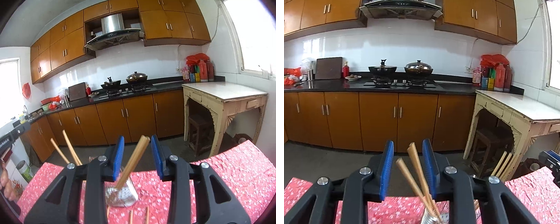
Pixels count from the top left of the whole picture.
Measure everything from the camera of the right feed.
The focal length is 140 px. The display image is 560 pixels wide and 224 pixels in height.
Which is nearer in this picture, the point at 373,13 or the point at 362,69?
the point at 373,13

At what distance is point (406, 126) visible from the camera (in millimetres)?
1418

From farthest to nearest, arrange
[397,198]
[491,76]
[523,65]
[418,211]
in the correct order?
[491,76]
[523,65]
[397,198]
[418,211]

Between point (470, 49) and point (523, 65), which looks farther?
point (470, 49)

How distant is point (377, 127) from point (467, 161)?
3.524 ft

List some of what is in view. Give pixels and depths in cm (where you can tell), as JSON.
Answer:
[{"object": "red floral tablecloth", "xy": [290, 197]}, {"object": "black counter", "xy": [399, 91], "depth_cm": 128.3}]

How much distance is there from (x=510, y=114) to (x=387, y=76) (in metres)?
1.22

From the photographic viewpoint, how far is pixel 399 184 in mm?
1131

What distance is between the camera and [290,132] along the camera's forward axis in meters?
1.23

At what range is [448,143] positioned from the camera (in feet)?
5.19

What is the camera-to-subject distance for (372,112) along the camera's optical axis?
4.297 ft

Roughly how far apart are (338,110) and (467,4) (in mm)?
1859

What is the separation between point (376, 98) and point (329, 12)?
3.827 ft

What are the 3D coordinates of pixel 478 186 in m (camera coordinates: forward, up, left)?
(0.075, -0.046, -0.036)

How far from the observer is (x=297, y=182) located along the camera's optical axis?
305mm

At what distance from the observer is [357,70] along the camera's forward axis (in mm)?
1664

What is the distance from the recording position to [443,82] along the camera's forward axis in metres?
1.77

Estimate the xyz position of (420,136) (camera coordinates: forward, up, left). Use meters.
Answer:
(1.489, -0.261, 0.018)
